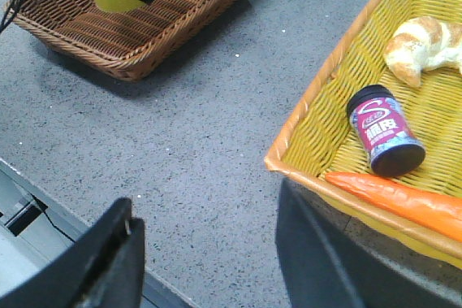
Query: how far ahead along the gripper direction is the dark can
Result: Approx. 25.4 cm.
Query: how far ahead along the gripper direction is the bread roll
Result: Approx. 34.3 cm.
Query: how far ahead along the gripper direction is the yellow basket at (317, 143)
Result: Approx. 24.8 cm.
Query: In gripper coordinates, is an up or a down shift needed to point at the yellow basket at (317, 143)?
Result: Down.
